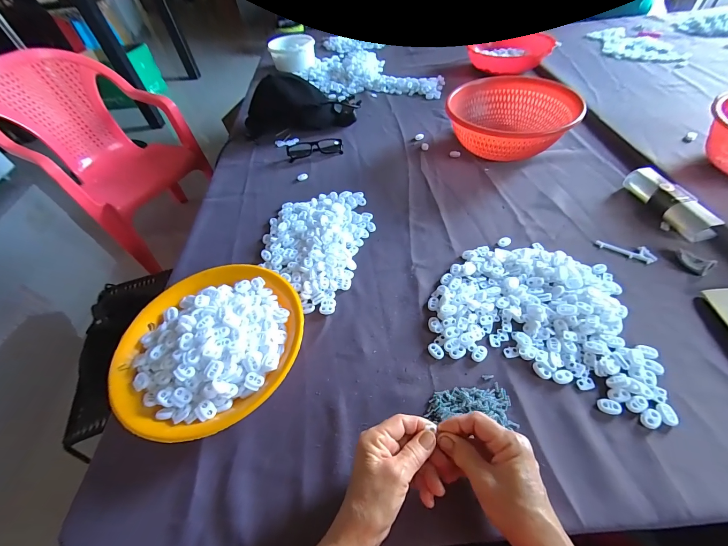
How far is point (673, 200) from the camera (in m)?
0.495
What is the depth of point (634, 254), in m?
0.473
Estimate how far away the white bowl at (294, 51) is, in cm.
112.8
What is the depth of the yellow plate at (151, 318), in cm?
40.9
